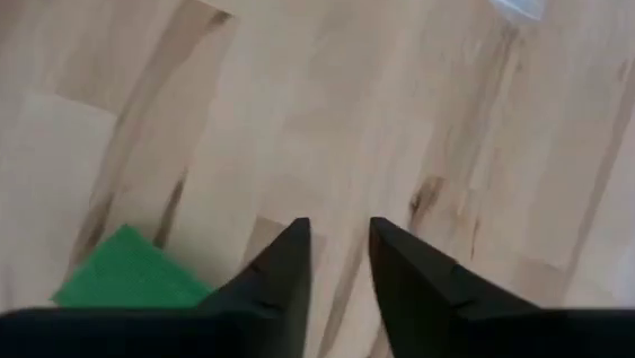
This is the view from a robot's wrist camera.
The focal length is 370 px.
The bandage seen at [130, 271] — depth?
16.5cm.
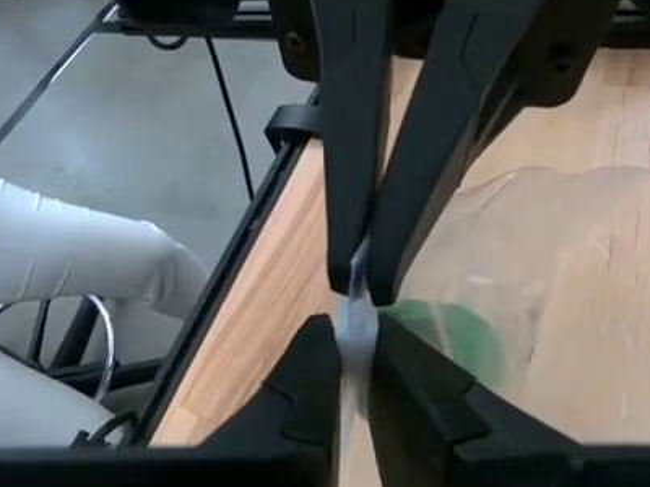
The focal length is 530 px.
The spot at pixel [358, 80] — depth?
9.3cm.
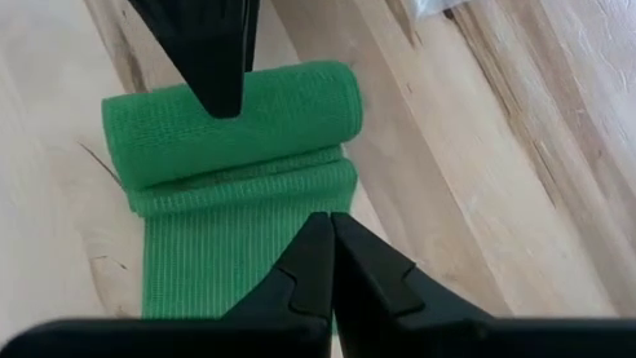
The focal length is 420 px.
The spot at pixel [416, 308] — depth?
6.0cm.
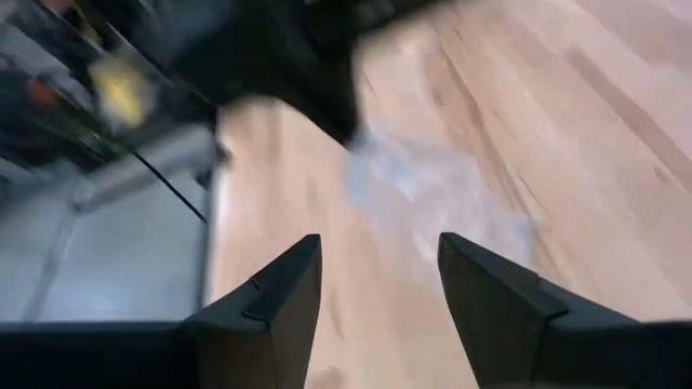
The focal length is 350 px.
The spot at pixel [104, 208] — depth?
199.7cm.
